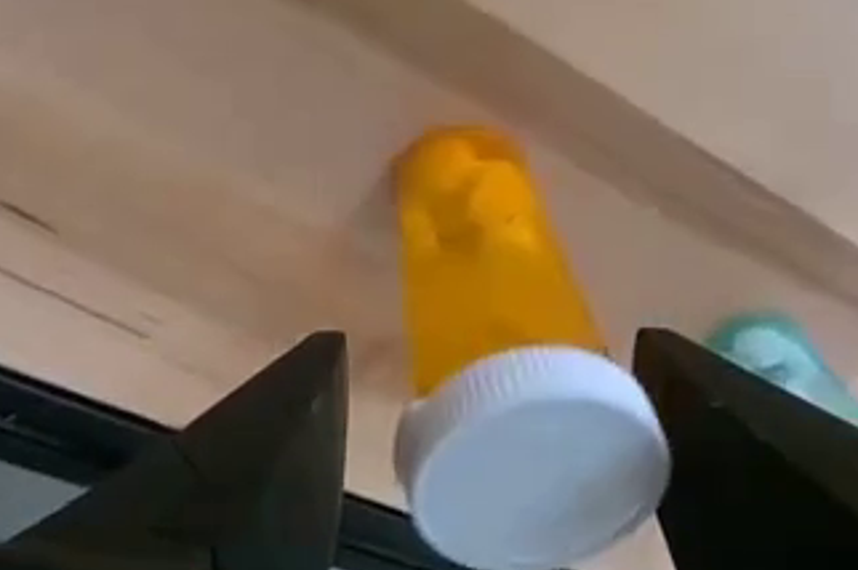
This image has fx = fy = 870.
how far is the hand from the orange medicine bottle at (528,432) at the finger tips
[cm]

2.2

